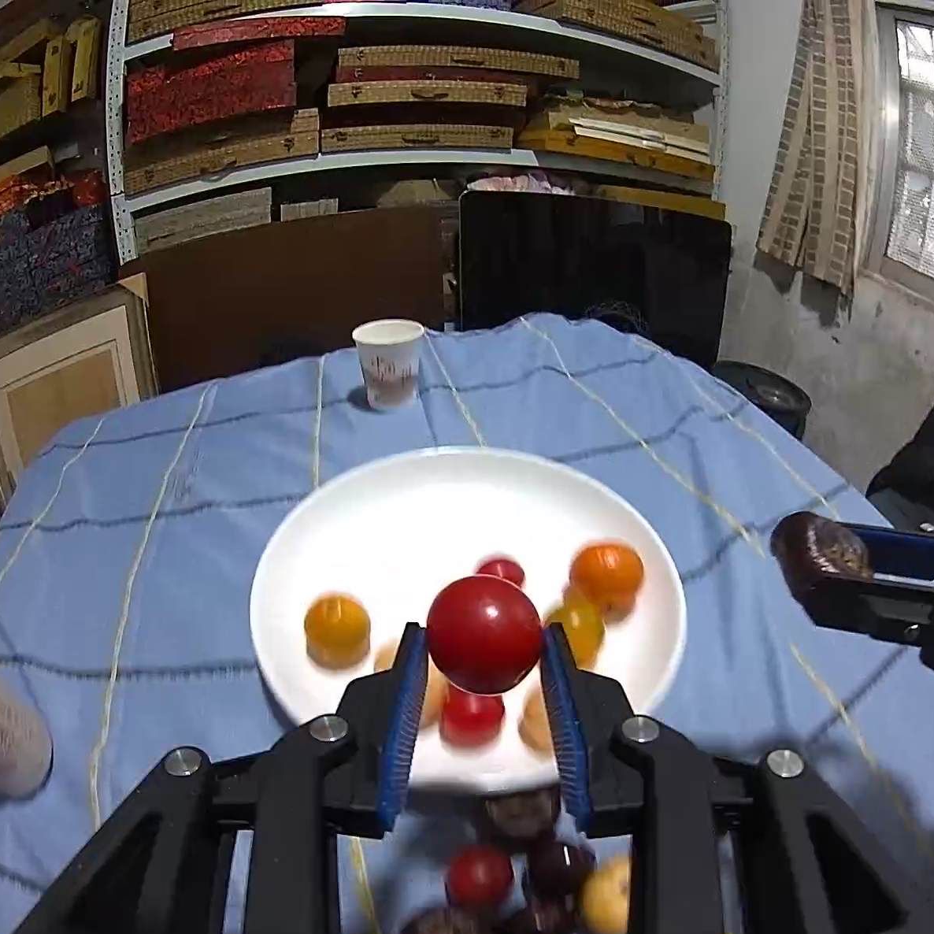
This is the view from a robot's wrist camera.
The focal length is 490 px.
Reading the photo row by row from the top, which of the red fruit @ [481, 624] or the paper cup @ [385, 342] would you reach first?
the paper cup
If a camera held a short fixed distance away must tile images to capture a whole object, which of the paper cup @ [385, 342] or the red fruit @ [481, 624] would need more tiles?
the paper cup
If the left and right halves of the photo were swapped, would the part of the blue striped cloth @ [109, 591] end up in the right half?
yes
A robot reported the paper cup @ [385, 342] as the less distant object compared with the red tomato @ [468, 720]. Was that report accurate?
no
